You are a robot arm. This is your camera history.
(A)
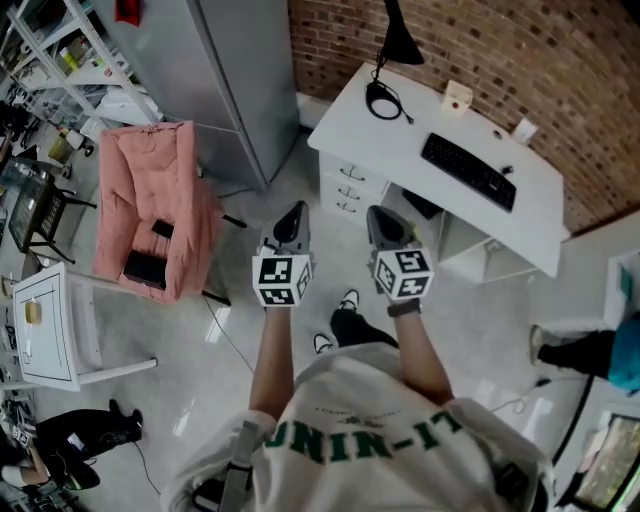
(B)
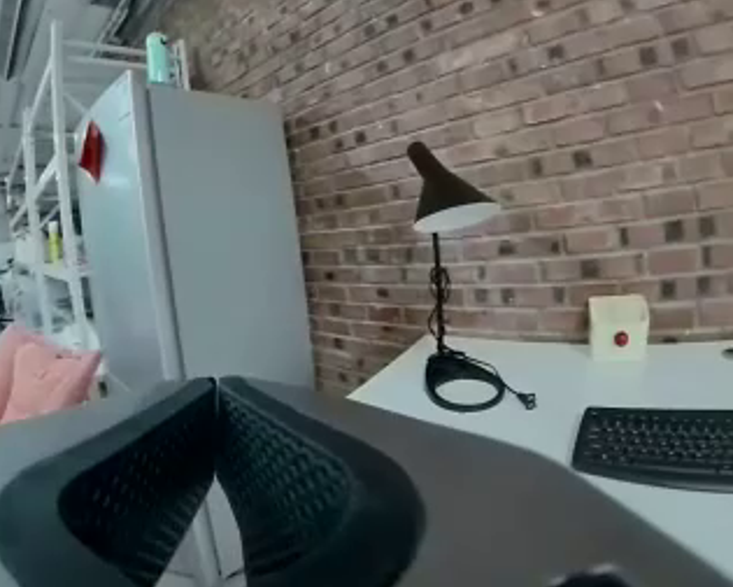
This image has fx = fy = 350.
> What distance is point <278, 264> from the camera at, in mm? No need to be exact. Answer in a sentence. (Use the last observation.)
The estimated depth of point <278, 264> from the camera is 1026 millimeters.
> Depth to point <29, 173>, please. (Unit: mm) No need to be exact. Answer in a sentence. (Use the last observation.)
The z-distance from the camera to point <29, 173> is 1240 millimeters.
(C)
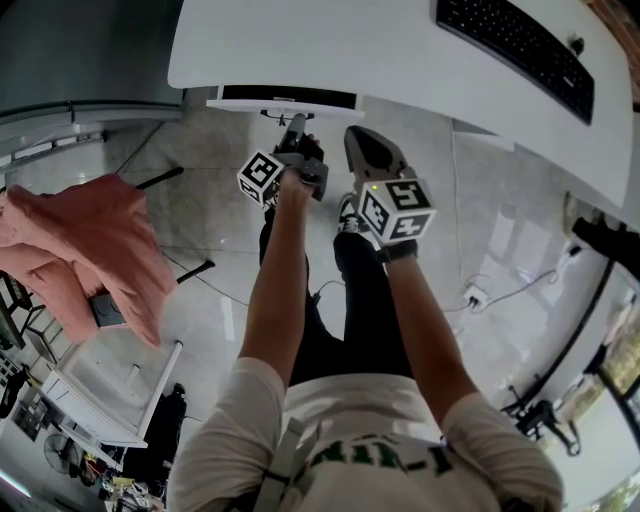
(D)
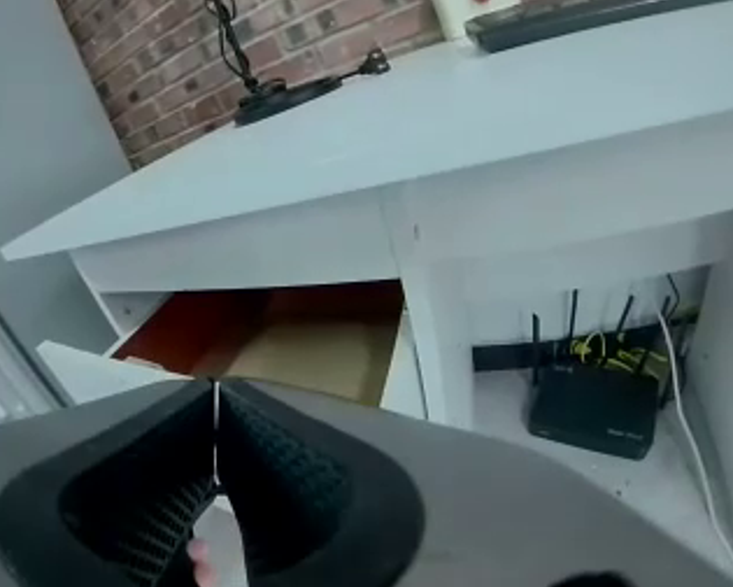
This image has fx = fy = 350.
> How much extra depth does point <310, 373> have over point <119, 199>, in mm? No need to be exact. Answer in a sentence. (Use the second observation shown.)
Measured from the camera, point <310, 373> sits behind point <119, 199> by 519 millimeters.
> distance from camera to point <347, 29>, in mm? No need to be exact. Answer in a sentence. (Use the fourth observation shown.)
The picture puts point <347, 29> at a depth of 541 millimeters.
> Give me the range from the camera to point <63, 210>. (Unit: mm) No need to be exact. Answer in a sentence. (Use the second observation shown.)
The picture puts point <63, 210> at a depth of 836 millimeters.
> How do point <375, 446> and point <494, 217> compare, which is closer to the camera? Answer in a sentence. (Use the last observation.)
Looking at point <375, 446> and point <494, 217>, what sits nearer the lens is point <375, 446>.
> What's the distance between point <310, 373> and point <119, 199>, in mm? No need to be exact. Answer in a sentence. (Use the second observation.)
The distance separating point <310, 373> and point <119, 199> is roughly 810 millimeters.
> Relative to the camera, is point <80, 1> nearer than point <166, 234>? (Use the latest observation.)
no
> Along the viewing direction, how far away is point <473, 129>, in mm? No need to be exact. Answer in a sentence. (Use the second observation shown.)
Point <473, 129> sits 835 millimeters from the camera.
